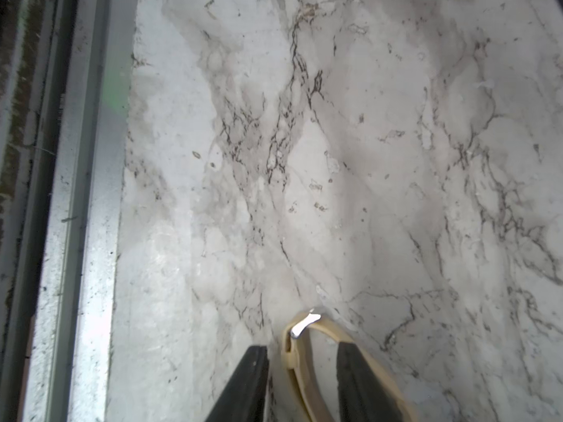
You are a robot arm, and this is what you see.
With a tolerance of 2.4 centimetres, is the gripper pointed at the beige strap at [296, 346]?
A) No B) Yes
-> B
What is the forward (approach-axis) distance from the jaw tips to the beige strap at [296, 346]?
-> 1.4 centimetres
